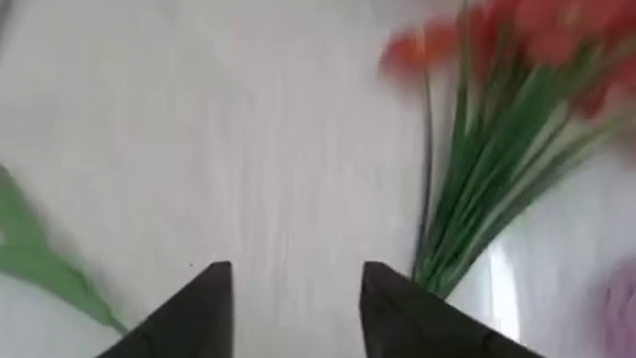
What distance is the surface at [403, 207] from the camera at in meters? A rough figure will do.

Measured from the camera, the surface at [403, 207] is 0.24 m away.

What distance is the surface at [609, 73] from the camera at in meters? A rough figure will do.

Measured from the camera, the surface at [609, 73] is 0.23 m away.

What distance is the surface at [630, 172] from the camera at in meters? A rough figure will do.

Measured from the camera, the surface at [630, 172] is 0.24 m away.

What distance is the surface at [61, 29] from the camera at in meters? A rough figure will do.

Measured from the camera, the surface at [61, 29] is 0.28 m away.

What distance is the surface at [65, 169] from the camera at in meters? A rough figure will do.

Measured from the camera, the surface at [65, 169] is 0.26 m away.

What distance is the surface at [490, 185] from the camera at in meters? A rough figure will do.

Measured from the camera, the surface at [490, 185] is 0.23 m away.

